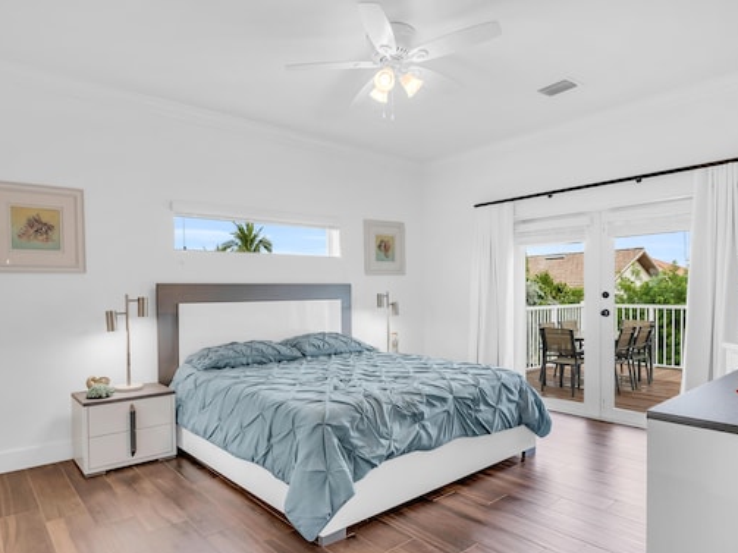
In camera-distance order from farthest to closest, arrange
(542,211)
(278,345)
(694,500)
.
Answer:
(542,211), (278,345), (694,500)

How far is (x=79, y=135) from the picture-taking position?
12.0 feet

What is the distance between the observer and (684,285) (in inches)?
167

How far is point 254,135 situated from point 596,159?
3.16 meters

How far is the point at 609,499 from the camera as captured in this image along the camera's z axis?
9.56ft

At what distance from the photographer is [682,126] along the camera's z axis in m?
4.13

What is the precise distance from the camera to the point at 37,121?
11.4 ft

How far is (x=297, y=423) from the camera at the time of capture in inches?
98.1

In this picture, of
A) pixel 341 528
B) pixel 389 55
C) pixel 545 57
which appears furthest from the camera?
pixel 545 57

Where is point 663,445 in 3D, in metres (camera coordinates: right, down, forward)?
(0.85, 0.49, 1.46)

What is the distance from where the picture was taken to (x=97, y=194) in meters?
3.73

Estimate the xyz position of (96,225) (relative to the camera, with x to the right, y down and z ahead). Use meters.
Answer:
(-2.08, -0.39, 3.71)

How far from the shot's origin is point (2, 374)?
327 cm

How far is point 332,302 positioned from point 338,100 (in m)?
2.02

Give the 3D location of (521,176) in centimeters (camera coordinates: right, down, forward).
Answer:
(157, -103, 524)

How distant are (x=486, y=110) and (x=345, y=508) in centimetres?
343

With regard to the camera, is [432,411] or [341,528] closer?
[341,528]

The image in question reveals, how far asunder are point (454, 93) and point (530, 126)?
1223 millimetres

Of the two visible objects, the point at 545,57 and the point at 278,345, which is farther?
the point at 278,345

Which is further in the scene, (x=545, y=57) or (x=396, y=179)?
(x=396, y=179)

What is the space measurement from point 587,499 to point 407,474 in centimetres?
108

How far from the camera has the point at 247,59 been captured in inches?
132

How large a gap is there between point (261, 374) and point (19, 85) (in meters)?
2.64
